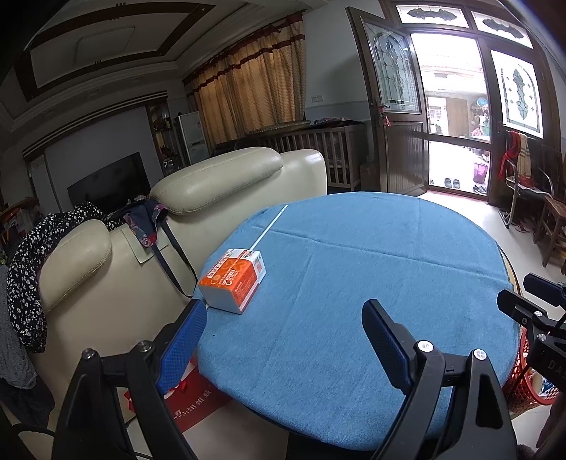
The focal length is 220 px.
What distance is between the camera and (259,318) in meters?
0.399

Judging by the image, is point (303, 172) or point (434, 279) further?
point (303, 172)

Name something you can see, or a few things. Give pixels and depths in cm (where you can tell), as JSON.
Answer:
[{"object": "blue cloth", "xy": [354, 283], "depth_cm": 43.0}, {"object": "cream sofa", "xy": [212, 184], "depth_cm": 63.1}, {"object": "red bag", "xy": [198, 400]}, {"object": "thin white stick", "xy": [270, 226], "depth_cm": 72.3}, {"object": "red mesh basket", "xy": [524, 375]}]

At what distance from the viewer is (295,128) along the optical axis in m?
2.176

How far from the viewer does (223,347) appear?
13.67 inches

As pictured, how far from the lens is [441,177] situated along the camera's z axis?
2.330m

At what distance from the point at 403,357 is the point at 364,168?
2.383 m

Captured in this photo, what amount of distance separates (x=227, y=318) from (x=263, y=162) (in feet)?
1.905

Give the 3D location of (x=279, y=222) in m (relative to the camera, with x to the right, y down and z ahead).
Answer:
(-0.010, -0.070, 0.742)

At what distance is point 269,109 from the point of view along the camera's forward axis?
2.887 m

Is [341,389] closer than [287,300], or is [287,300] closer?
[341,389]

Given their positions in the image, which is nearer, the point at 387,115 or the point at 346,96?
the point at 387,115

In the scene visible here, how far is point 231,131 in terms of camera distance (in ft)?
11.611

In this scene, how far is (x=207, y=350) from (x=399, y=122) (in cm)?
222.9

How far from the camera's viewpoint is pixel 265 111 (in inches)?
115.93

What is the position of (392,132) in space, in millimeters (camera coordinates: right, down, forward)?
(1015, -1014, 1635)

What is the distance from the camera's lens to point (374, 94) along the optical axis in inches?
55.06

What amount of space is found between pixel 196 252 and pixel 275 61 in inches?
123.53
